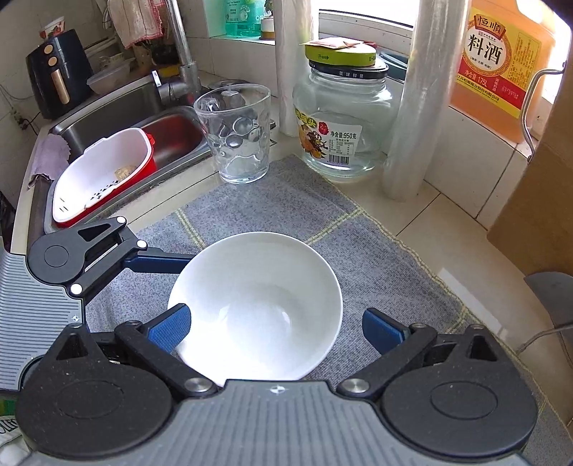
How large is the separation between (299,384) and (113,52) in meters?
1.39

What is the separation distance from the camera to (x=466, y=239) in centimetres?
24.4

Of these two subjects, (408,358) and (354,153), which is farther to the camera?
(354,153)

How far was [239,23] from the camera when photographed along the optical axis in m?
0.43

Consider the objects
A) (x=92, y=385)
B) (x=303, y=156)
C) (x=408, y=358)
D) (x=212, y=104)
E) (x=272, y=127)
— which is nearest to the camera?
(x=92, y=385)

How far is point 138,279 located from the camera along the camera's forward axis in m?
0.23

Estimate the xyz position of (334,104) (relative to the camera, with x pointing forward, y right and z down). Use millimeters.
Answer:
(229, 55, -137)

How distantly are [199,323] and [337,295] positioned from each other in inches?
3.59

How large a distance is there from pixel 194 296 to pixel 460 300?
0.748 ft

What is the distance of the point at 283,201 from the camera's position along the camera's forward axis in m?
0.28

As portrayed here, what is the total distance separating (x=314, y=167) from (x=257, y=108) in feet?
0.34

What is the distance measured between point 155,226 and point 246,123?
146 mm

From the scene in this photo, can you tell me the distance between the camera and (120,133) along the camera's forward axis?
42.2 cm

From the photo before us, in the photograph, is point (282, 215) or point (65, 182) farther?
point (65, 182)

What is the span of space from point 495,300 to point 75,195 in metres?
0.65

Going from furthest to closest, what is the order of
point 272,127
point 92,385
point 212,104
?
1. point 272,127
2. point 212,104
3. point 92,385

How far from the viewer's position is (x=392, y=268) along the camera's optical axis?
22.3cm

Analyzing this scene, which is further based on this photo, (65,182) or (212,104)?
(65,182)

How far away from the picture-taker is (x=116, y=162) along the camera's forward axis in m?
0.43

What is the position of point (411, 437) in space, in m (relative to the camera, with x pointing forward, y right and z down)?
(0.034, 0.024, 0.035)

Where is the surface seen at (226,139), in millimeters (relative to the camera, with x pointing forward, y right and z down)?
(252, -51, -107)

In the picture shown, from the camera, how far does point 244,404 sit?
49mm

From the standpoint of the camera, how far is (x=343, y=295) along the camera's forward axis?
215 millimetres
